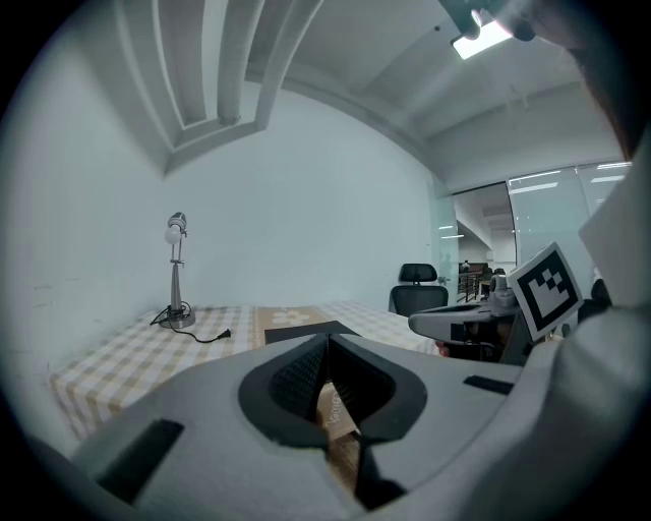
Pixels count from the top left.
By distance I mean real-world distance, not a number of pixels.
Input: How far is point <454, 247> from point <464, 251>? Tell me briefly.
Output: As the crow flies, point <454, 247> to point <464, 251> is 3.06 m.
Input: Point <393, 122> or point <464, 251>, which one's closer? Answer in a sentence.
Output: Comparing point <464, 251> with point <393, 122>, the nearer to the camera is point <393, 122>.
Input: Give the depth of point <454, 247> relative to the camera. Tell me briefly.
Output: The distance from the camera to point <454, 247> is 1.94 m.
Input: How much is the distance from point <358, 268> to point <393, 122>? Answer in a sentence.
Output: The actual distance between point <358, 268> and point <393, 122> is close to 2.22 m.
